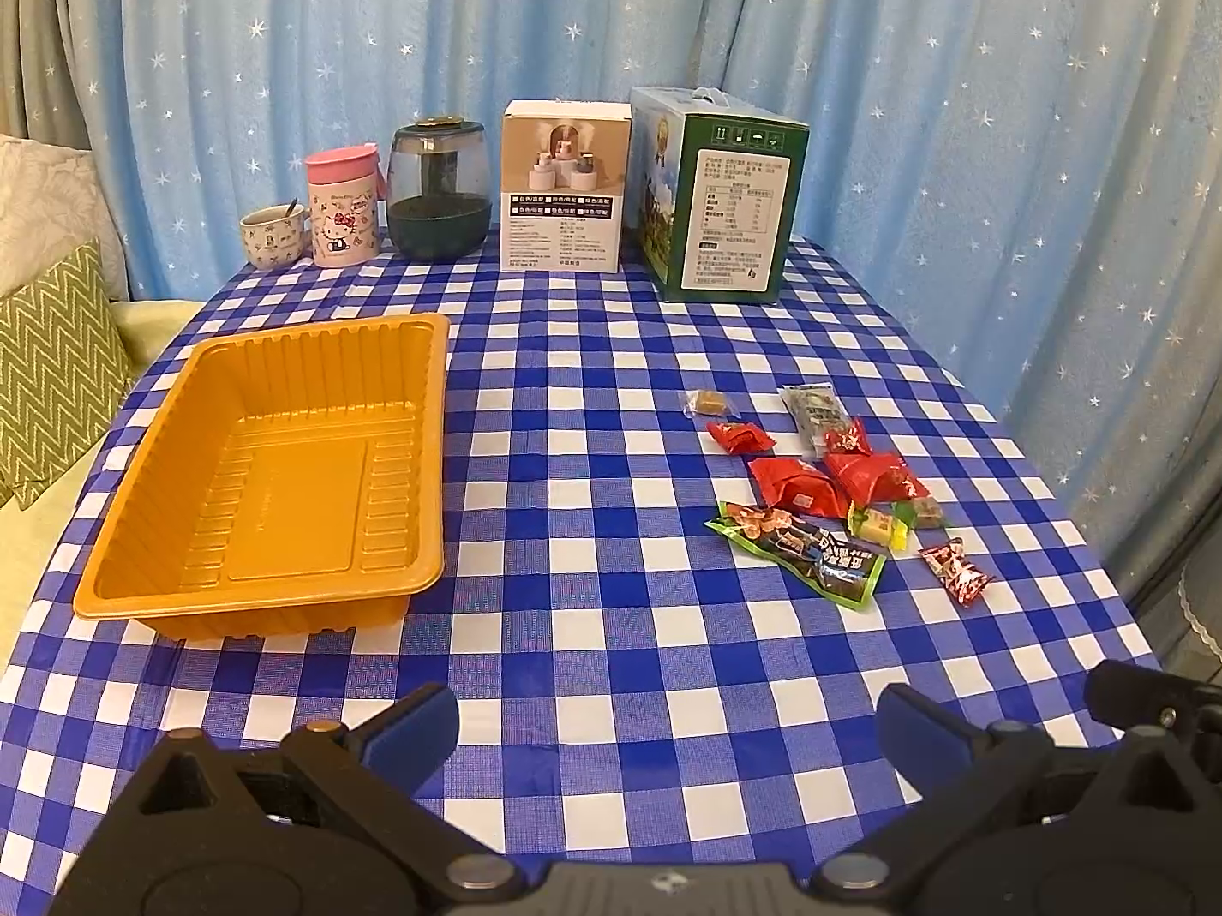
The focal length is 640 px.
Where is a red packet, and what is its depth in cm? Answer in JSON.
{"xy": [787, 483], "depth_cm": 41.7}
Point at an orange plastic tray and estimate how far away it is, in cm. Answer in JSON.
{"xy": [278, 499], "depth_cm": 37.8}
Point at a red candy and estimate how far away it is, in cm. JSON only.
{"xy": [735, 437], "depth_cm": 45.7}
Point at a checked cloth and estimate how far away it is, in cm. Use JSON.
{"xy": [659, 696], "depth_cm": 32.1}
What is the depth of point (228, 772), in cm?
6.9
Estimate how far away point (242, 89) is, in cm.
70.1
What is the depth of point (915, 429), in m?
0.53
